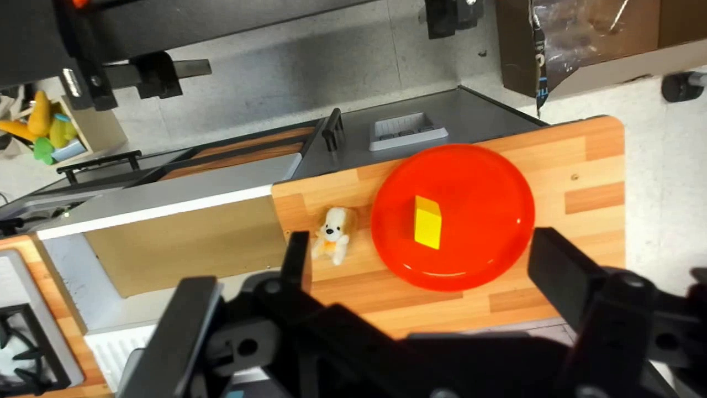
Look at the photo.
Claim one: the yellow cube near 427,228 is bigger than the orange-red plate near 486,215. Claim two: the orange-red plate near 486,215 is bigger than the yellow cube near 427,228. Which claim is true, claim two or claim one?
Claim two
True or false: the yellow cube near 427,228 is not larger than the orange-red plate near 486,215 in real life?
True
